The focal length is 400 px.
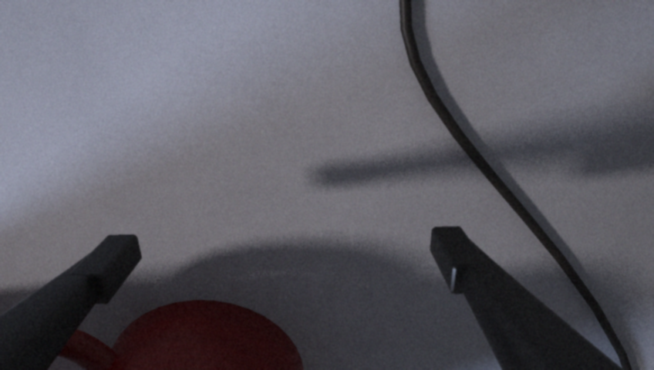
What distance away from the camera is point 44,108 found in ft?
0.425

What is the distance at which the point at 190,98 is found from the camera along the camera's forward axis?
0.131 m

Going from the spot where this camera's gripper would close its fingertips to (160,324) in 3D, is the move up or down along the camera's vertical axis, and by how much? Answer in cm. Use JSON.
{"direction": "down", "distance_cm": 3.6}

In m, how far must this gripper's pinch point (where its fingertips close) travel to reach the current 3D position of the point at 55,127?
0.089

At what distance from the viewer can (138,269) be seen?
0.154m

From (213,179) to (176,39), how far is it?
1.86 inches

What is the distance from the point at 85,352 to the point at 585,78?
0.195 m

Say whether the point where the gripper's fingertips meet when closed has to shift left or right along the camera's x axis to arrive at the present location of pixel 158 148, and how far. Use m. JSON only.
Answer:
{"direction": "left", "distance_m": 0.046}

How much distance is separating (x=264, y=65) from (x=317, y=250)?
0.235 ft

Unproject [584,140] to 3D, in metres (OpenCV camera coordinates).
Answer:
(0.093, -0.016, 0.143)

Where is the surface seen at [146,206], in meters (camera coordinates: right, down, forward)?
(-0.065, 0.008, 0.145)

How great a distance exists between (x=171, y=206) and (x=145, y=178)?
0.53 inches

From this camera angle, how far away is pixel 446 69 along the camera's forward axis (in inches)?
5.18

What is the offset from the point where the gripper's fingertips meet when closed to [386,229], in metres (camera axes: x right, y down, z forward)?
(0.034, 0.001, 0.042)

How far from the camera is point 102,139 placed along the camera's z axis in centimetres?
13.4

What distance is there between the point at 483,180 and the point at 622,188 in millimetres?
55

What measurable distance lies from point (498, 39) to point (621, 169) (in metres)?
0.071

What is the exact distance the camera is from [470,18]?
126mm

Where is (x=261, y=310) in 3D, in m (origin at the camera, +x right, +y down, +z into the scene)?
(-0.027, 0.052, 0.164)

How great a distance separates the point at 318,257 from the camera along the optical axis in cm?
15.6

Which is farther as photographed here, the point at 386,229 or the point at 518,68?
the point at 386,229

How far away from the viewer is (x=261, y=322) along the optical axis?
0.529ft

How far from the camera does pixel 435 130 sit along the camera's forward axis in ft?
0.457
